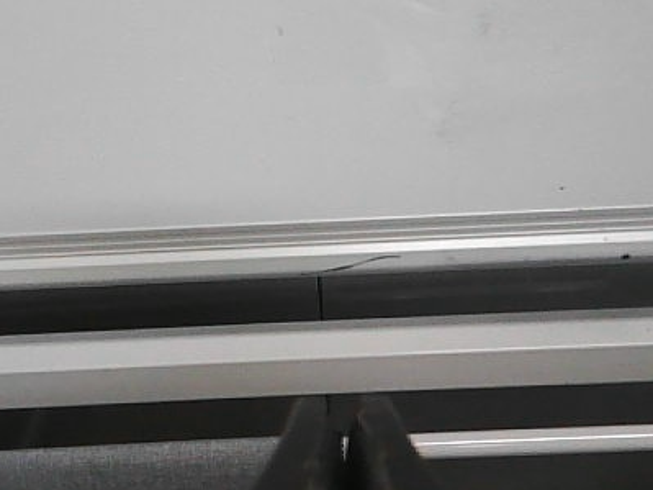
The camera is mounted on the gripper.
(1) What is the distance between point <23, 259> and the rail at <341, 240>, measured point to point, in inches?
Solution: 4.1 inches
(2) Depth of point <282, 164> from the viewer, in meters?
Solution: 0.247 meters
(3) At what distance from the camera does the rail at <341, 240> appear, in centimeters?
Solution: 24.1 centimeters
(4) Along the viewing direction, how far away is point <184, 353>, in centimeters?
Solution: 27.1 centimeters
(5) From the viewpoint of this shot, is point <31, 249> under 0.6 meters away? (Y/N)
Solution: Y
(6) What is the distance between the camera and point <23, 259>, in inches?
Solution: 10.3 inches
